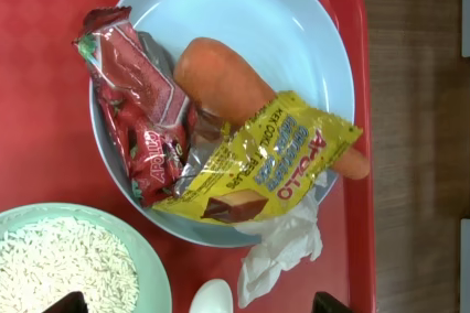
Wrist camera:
If the camera were centred on the red wrapper at (143, 101) and should pan to centre the yellow wrapper at (254, 181), which pan direction would be an error, right or left? Return JSON.
Answer: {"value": "left"}
If the camera image were flipped horizontally, on which side of the red wrapper at (143, 101) would the yellow wrapper at (254, 181) appear, left or right? Return JSON.
Answer: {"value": "left"}
If I tell the robot to shift its gripper leftward in the camera frame, will that help it reach the white tissue? Return JSON.
Answer: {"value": "no"}
